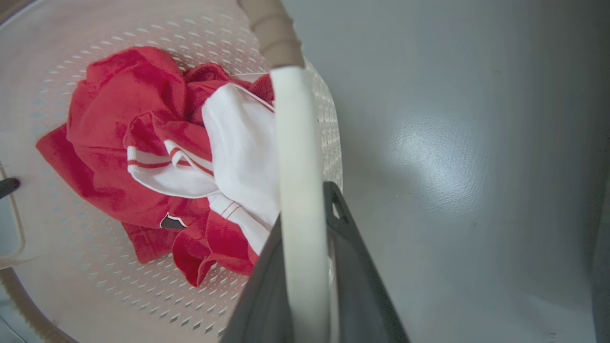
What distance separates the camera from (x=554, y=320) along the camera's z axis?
0.170 m

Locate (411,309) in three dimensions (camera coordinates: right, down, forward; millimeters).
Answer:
(98, 128, 211)

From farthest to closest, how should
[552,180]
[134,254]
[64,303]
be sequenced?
[134,254] → [64,303] → [552,180]

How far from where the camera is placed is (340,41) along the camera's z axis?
0.610 ft

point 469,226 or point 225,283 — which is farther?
point 225,283

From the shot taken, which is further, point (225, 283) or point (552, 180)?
point (225, 283)

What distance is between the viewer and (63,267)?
0.643 ft

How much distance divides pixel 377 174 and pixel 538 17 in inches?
5.78

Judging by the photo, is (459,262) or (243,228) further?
(459,262)

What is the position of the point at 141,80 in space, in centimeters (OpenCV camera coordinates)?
(-10.7, -5.9, 14.8)

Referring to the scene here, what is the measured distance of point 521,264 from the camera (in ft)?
0.563

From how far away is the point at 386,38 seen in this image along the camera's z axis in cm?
17.5

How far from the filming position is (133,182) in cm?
19.2

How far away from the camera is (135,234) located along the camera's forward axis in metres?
0.231

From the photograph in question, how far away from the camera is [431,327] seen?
20.7 cm

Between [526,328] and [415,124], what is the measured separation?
191 mm

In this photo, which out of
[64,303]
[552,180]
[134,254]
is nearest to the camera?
[552,180]

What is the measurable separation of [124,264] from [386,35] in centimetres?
31.4

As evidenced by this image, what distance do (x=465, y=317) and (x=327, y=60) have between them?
24.9 cm

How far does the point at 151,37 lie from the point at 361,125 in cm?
16.2

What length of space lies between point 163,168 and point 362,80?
15.9 centimetres

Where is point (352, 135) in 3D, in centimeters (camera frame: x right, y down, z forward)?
(4.0, -2.9, 19.3)

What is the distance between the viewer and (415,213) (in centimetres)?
19.5
